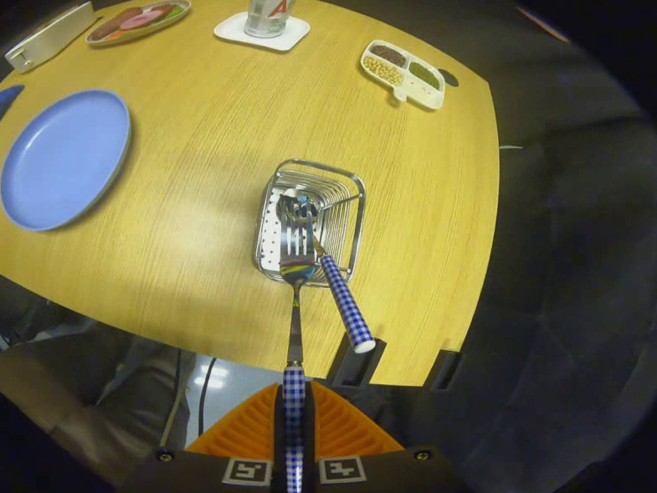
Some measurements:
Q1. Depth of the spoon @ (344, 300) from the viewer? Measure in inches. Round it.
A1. 7 inches

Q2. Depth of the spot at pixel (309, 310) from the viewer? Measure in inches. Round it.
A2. 12 inches

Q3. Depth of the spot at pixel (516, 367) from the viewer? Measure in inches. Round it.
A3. 18 inches

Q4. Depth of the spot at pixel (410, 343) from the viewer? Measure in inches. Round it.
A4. 13 inches

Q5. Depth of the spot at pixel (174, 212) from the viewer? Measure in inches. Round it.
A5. 10 inches

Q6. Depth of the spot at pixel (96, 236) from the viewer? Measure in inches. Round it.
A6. 9 inches

